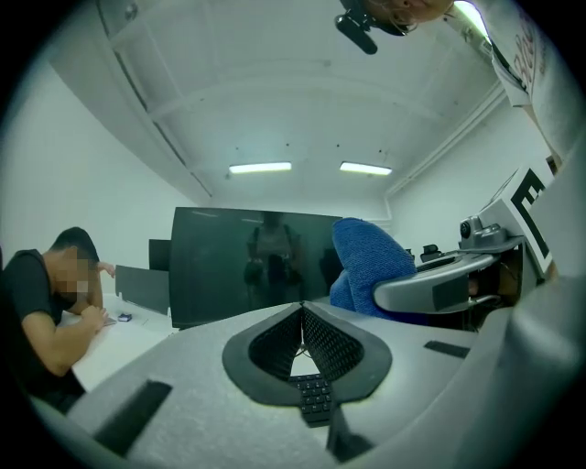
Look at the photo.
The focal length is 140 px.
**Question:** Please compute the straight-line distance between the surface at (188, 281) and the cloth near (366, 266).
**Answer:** 44 cm

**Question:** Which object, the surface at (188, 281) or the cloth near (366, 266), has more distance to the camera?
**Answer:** The surface at (188, 281)

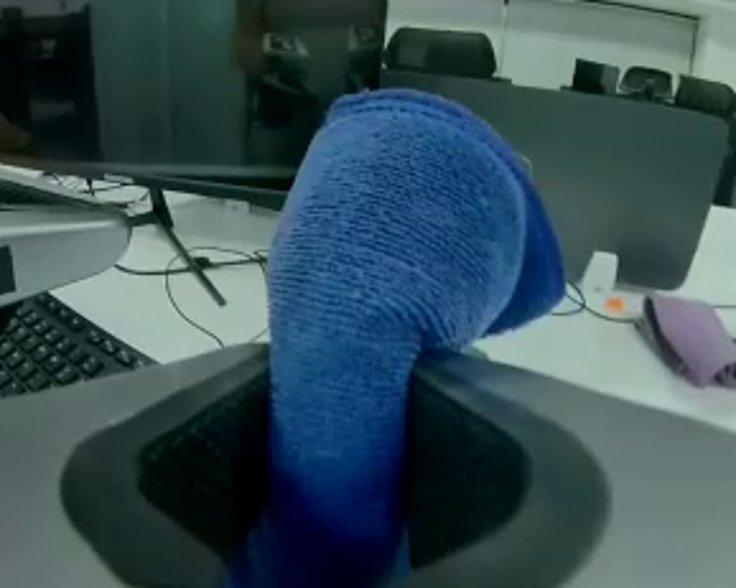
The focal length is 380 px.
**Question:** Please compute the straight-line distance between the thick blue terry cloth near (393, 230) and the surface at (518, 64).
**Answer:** 354 cm

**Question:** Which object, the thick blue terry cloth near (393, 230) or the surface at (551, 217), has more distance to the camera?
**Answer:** The surface at (551, 217)

